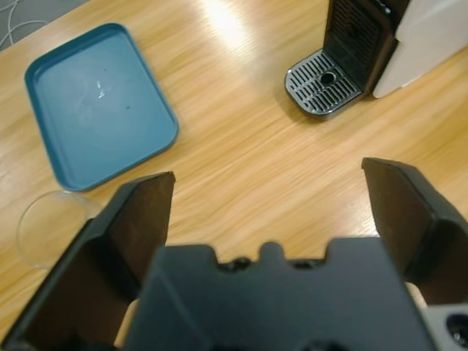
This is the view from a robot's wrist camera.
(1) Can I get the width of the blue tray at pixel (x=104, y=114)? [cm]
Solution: Somewhere near 16.8 cm.
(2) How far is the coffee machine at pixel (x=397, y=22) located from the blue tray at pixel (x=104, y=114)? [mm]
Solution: Estimated: 363 mm.
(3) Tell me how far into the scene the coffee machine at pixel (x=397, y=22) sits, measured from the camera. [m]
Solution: Maybe 0.215 m.
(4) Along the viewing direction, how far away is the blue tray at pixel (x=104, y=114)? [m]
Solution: It's 0.345 m away.
